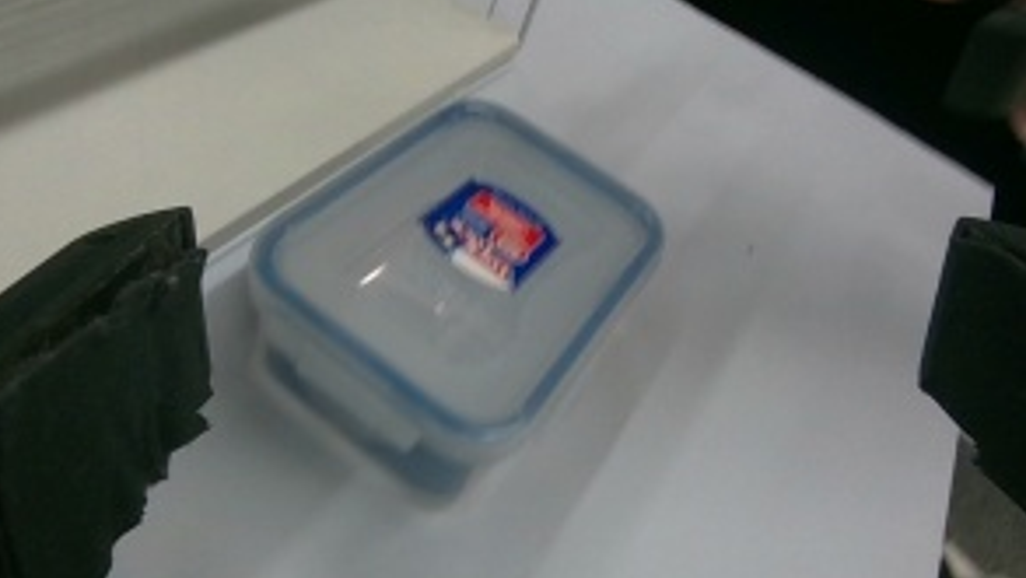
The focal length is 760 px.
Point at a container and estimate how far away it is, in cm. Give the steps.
Position in the image: (456, 278)
Edge pixels: (323, 189), (566, 373)
Apparent span = sqrt((566 - 323)^2 + (373 - 189)^2) = 305 px
Real span ≈ 9.0 cm
Distance from the camera = focal length * real span / apparent span = 760 * 9.0 / 305 = 22.4 cm
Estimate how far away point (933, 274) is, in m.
0.382
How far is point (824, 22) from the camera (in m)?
0.687
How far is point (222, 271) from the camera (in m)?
0.258
